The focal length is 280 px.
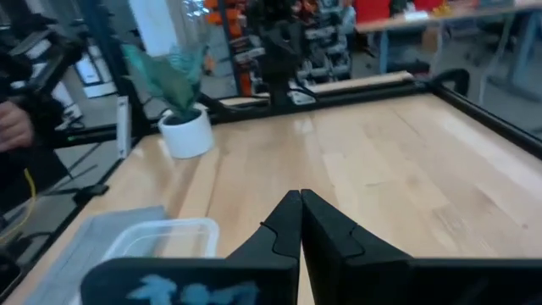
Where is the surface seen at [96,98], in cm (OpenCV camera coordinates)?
(-226.4, -69.8, 349.0)

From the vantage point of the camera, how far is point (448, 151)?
0.432 metres

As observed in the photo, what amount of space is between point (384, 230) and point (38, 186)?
2.574 m

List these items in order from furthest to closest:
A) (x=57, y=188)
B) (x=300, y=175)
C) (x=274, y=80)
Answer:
(x=57, y=188) > (x=274, y=80) > (x=300, y=175)

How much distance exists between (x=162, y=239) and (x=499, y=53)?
11.240 ft

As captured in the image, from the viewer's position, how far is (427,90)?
2.061 feet

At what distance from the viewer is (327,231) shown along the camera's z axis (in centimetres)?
7.0

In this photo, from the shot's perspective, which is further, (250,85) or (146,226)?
(250,85)

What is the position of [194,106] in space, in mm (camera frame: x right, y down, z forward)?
(-153, -92, 537)

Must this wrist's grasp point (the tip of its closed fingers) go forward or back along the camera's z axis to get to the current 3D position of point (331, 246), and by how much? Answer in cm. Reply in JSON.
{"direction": "back", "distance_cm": 4.5}

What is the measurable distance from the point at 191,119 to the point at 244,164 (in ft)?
0.506

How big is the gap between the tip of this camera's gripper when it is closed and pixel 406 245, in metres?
0.248

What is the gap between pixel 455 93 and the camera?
1.856 ft

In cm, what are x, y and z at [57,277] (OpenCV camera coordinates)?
(-25.4, 14.6, 32.0)

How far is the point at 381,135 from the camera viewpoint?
50.1 cm

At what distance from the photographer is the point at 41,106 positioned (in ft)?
2.110

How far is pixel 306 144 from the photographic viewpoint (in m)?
0.517

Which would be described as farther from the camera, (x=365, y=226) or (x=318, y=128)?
(x=318, y=128)

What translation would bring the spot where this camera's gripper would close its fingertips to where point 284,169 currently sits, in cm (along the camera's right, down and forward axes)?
(0.9, 0.9, 35.2)

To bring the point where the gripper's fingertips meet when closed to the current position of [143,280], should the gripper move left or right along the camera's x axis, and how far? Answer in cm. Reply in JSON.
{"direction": "left", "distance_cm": 2.7}

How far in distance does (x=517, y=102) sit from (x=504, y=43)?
2.494 feet

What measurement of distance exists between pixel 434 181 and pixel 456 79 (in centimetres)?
37.1

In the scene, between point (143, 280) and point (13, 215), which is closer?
point (143, 280)

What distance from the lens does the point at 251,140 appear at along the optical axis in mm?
569

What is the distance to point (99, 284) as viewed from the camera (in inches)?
1.40

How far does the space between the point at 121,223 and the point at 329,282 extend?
1.279ft

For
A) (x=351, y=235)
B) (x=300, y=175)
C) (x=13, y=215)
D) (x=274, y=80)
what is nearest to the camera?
(x=351, y=235)
